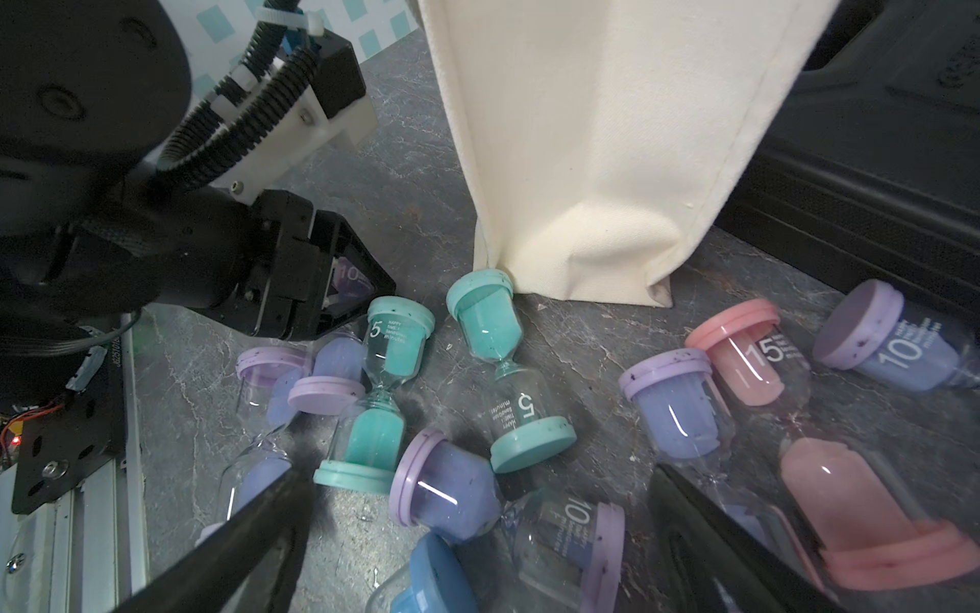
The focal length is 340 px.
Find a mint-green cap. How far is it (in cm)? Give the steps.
Pixel: (542, 437)
Edges: (490, 461), (571, 425)
Size in the image = sqrt((571 - 490)^2 + (461 - 425)^2) = 89 px
Physical size: about 4.2 cm
Depth = focal length * physical size / size in the image = 340 * 4.2 / 89 = 16.0 cm
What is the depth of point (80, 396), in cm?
27.0
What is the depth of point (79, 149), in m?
0.084
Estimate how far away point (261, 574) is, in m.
0.081
